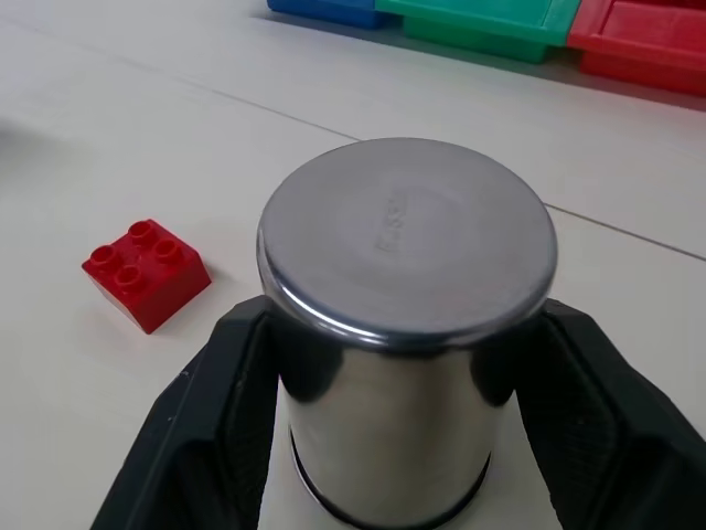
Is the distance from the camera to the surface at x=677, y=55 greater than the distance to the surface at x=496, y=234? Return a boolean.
true
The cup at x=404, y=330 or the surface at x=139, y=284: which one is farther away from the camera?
the surface at x=139, y=284
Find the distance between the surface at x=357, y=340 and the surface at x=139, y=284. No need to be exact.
12 centimeters
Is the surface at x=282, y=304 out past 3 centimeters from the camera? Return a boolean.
true
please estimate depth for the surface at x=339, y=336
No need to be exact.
6 centimeters
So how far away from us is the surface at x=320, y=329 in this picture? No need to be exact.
6 centimeters
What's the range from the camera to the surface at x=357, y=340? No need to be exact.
6 centimeters
